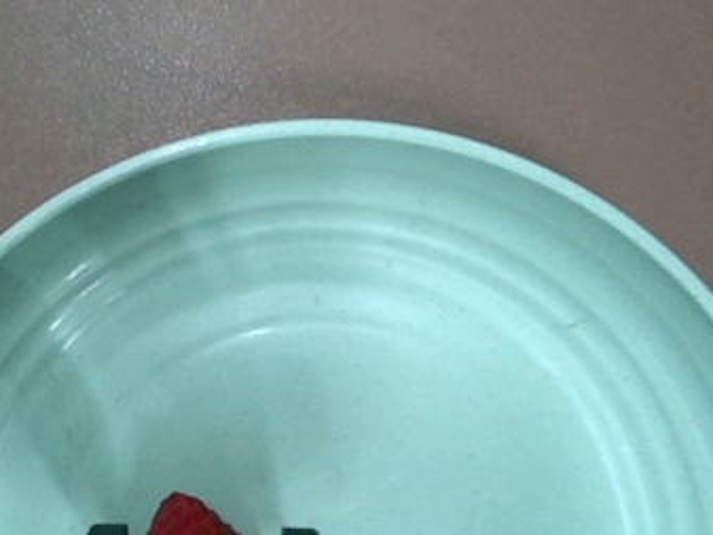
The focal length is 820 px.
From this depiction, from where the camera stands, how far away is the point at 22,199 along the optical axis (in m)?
0.177

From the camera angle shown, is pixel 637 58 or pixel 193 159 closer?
pixel 193 159

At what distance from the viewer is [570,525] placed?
0.185 metres

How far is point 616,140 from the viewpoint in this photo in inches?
7.63

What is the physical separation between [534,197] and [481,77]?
0.035 meters

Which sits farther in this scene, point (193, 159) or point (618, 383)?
point (618, 383)

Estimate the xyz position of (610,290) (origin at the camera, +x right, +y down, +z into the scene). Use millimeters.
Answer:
(52, 5, 178)

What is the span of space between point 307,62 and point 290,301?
0.054 metres

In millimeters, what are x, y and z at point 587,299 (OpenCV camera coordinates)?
(48, 7, 180)

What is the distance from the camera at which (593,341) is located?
0.183 meters

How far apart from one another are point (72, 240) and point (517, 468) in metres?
0.107

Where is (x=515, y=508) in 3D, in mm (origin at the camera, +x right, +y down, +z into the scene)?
(34, 53, 184)

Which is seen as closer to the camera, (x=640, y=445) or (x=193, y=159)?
(x=193, y=159)

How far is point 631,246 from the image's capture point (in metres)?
0.171

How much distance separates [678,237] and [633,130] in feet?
0.086

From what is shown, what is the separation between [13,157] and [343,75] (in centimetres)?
7.6

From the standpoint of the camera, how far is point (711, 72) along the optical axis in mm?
197

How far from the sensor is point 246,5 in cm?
18.4

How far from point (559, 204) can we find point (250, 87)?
0.071 m

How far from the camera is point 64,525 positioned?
0.170 meters

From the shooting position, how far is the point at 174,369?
17.4 centimetres
